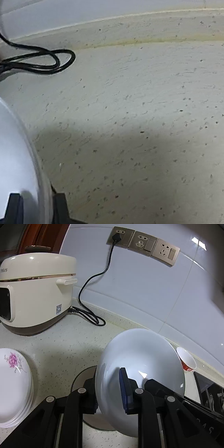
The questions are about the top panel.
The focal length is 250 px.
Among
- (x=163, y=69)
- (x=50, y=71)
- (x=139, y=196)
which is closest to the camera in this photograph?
(x=139, y=196)

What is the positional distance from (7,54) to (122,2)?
26.1 centimetres

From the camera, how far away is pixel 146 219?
0.178 meters

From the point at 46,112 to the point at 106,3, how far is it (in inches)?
7.17

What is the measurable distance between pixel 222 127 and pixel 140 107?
89 millimetres

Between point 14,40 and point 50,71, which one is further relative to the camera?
point 14,40

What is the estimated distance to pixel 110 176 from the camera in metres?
0.216

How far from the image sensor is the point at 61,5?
0.374 m

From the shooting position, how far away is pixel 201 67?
11.25 inches

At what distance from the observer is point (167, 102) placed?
0.857ft

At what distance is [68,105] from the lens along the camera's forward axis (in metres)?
0.309

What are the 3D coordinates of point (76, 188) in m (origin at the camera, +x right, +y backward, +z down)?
(-0.030, -0.216, 0.067)

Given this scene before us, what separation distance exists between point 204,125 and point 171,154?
44 mm

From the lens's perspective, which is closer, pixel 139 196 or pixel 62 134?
pixel 139 196

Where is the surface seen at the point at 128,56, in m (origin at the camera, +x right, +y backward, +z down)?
(0.025, -0.348, -0.076)

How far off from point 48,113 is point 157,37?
0.186 m

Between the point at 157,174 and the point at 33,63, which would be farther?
the point at 33,63

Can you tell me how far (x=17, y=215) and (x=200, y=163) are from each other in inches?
6.28

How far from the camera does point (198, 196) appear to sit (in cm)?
18.0

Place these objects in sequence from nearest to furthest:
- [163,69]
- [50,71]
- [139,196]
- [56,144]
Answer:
1. [139,196]
2. [56,144]
3. [163,69]
4. [50,71]

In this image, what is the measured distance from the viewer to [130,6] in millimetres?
341

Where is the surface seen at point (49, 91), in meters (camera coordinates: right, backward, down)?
(-0.086, -0.345, -0.029)

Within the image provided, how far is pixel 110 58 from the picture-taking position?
0.358 m
